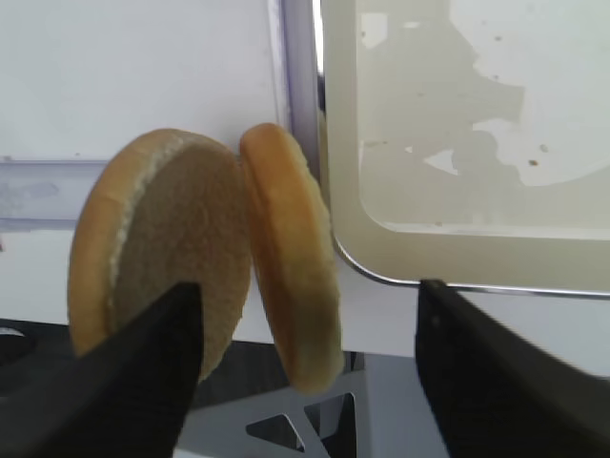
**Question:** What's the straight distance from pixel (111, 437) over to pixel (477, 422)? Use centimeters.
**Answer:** roughly 6.1 centimeters

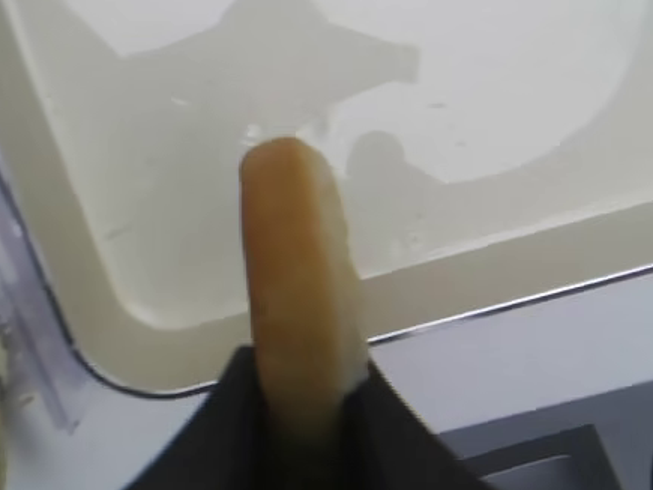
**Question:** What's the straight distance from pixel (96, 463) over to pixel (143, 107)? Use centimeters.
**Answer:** roughly 13.4 centimeters

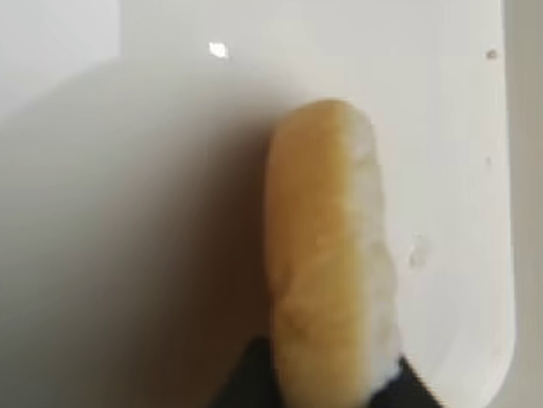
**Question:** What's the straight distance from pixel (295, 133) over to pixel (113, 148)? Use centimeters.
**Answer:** roughly 3.4 centimeters

